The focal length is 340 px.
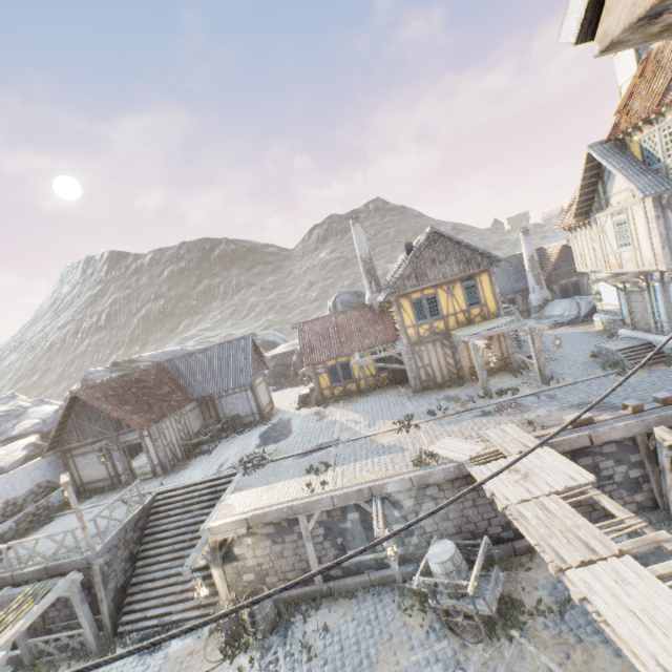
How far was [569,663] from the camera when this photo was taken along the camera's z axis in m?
8.00

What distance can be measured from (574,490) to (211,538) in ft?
38.4

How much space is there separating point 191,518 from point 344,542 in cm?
778

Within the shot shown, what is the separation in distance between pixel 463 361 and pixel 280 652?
1511 cm

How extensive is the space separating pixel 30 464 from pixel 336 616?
17.9 meters

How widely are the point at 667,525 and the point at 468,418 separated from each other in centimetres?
660

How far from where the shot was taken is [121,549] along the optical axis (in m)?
14.0

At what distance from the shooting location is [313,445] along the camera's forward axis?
16.8 metres

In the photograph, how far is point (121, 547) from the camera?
14008 mm

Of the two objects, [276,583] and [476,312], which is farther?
[476,312]

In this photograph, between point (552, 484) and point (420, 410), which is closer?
point (552, 484)

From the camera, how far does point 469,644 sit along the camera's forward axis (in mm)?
8977

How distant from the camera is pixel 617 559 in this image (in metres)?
6.45

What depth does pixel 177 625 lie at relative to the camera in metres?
12.5

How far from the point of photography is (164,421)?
1955cm

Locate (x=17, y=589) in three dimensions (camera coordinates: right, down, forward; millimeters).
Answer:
(-11715, 9322, 12352)

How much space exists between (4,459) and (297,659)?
22206 mm

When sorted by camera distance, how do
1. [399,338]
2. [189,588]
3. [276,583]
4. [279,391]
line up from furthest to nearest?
[279,391], [399,338], [189,588], [276,583]

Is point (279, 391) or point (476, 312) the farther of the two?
point (279, 391)

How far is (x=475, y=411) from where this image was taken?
15.3 metres

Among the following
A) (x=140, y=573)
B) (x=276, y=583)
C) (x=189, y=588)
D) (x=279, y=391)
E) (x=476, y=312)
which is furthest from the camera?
(x=279, y=391)

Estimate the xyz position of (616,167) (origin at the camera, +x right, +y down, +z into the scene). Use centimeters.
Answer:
(1185, -711, 1418)

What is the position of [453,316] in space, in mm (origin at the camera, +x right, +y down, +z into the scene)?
(6751, -1120, 19375)
